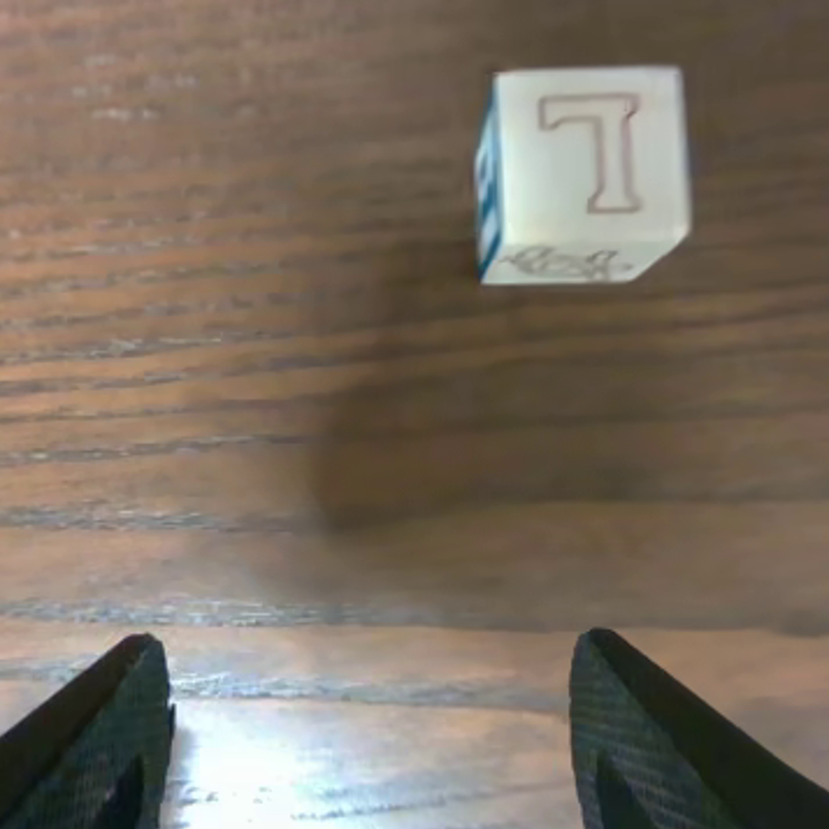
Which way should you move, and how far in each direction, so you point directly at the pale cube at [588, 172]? 37 mm right, 56 mm up
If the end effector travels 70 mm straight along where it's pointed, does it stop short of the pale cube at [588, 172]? no
